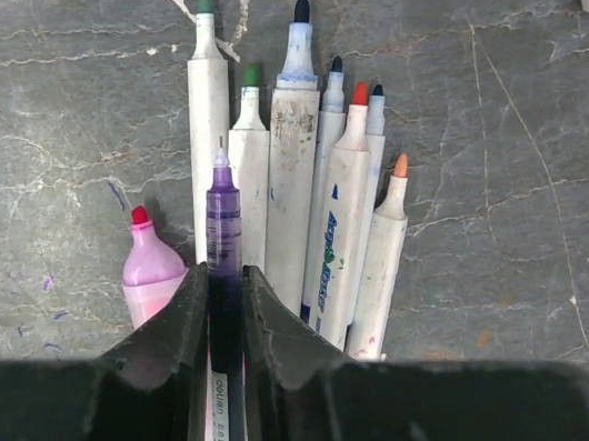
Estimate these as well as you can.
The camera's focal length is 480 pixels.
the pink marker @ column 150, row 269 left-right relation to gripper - Left
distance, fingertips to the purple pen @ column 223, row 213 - 3.5 centimeters
